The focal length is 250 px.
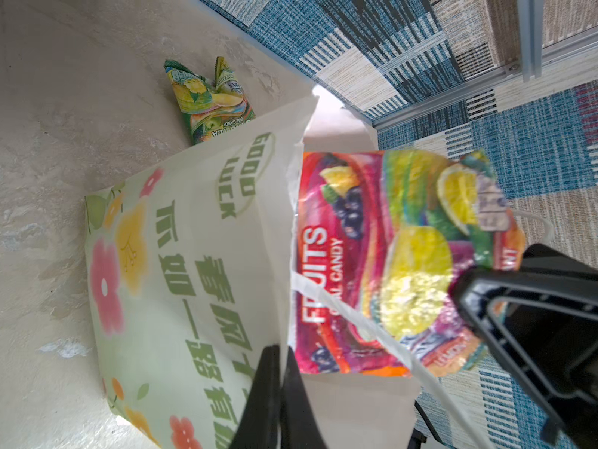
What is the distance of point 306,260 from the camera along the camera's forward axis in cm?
12.7

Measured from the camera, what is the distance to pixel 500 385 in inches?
26.98

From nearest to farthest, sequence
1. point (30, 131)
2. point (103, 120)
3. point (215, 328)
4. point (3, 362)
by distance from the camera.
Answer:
point (215, 328), point (3, 362), point (30, 131), point (103, 120)

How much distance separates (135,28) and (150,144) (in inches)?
5.76

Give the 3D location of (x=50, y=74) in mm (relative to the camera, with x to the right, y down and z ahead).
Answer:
(-261, -147, 236)

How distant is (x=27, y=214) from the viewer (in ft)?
0.705

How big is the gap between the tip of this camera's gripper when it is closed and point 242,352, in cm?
1.7

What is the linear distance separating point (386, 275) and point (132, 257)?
6.25 inches

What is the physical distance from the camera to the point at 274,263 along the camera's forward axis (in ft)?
0.297

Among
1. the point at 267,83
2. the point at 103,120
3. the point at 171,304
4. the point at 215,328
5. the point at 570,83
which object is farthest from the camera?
the point at 570,83

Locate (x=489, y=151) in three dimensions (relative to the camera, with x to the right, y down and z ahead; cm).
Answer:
(50.4, -18.3, 71.0)

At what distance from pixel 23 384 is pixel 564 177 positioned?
38.12 inches

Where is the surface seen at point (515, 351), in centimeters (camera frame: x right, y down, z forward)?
(10.2, 5.6, 13.1)

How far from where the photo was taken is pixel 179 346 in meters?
0.136

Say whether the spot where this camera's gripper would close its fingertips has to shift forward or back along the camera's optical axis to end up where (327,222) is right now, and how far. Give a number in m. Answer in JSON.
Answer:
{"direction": "forward", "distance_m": 0.033}

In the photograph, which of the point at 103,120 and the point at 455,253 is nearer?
the point at 455,253

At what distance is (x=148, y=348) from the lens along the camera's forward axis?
161 mm

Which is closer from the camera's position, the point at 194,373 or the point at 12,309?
the point at 194,373

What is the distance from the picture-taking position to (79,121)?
0.251 m

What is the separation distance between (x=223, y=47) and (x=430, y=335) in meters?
0.479

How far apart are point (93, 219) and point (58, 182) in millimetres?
61

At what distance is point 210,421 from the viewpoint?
0.425ft

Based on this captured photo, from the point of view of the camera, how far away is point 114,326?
0.631ft

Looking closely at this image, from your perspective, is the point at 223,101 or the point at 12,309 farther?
the point at 223,101

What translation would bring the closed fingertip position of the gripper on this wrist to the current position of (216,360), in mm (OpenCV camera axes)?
(-30, 11, 22)

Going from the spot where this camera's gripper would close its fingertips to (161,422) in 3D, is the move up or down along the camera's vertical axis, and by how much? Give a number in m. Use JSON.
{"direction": "down", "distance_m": 0.076}

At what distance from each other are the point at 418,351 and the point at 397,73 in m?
0.706
